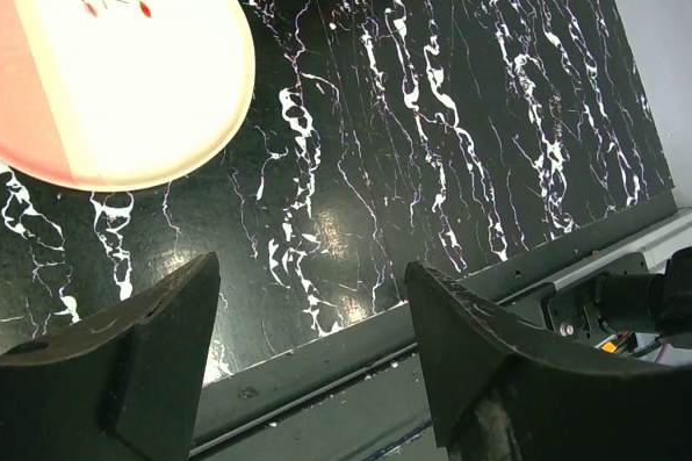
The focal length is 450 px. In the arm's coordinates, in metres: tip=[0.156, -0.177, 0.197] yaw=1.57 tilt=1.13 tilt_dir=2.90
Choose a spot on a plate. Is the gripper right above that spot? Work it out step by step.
Plate: pixel (102, 64)
Where the gripper would land: (193, 284)
Gap right in the image ≈ -0.074 m
Gap up in the image ≈ 0.144 m
Image right, in the arm's axes = (cos(yaw), sin(yaw)) = (cos(1.57), sin(1.57)) = (0.001, 1.000)
Image up, in the arm's axes = (-sin(yaw), cos(yaw)) = (-1.000, 0.001)
Move = gap right · image right + gap up · image up = -0.074 · (0.001, 1.000) + 0.144 · (-1.000, 0.001) = (-0.144, -0.074) m
Target = tip + move = (0.156, -0.177) + (-0.144, -0.074) = (0.012, -0.251) m
Distance to move = √((-0.144)² + (-0.074)²) = 0.162 m
Lined up (within 0.02 m)? 0.162 ≥ 0.02, so no
